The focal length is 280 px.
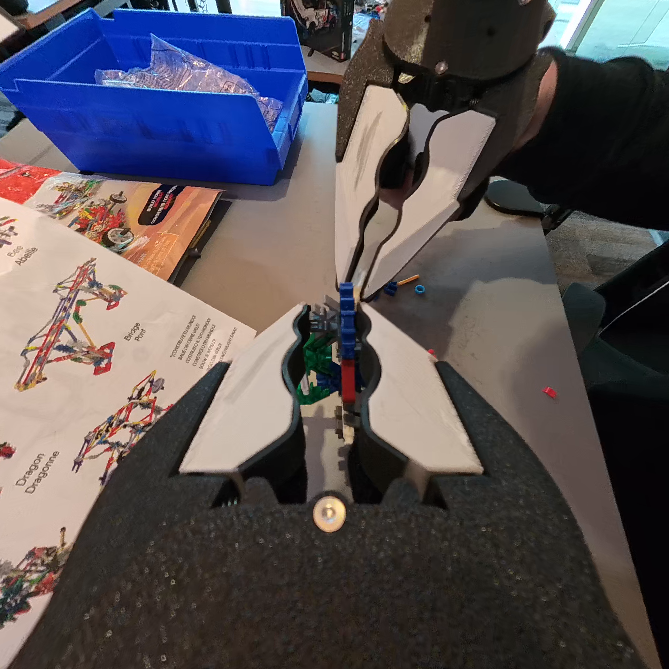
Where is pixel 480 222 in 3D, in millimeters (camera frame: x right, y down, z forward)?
(176, -135, 339)

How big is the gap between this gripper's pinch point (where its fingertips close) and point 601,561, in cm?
24.6

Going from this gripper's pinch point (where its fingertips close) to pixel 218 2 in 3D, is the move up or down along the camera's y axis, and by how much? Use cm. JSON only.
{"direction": "up", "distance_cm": 114.9}

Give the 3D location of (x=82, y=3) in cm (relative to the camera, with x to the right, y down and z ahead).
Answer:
(-136.9, -180.1, 152.6)

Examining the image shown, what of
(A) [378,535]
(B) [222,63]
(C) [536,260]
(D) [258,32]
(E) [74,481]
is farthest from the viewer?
(B) [222,63]

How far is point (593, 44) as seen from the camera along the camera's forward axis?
107.97 inches

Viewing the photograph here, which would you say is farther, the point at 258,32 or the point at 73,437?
the point at 258,32

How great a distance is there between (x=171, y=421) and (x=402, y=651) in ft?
0.216

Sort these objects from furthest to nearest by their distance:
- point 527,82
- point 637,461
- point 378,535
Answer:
point 637,461 > point 527,82 > point 378,535

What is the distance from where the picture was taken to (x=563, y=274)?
1.560 metres

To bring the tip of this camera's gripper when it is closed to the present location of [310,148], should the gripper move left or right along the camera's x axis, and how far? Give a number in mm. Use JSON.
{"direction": "left", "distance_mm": 34}

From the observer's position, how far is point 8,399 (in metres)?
0.101

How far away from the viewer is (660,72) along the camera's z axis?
0.644 feet

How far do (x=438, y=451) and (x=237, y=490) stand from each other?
4.7 centimetres

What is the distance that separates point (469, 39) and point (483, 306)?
0.206 metres

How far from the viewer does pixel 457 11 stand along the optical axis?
0.130 meters

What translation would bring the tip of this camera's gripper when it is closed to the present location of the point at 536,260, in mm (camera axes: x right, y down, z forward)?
(224, -66, 160)

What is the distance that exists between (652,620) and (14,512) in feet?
1.161

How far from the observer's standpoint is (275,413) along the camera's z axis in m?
0.075

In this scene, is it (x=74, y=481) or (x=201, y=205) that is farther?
(x=201, y=205)

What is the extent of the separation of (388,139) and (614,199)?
0.775 feet

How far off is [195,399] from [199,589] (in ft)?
0.152

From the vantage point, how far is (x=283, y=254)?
12.27 inches

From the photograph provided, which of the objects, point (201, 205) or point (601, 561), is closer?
point (601, 561)

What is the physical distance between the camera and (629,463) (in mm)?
222

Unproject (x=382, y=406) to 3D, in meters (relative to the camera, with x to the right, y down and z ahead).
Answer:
(0.013, 0.020, 0.078)

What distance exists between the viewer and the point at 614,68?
0.635ft
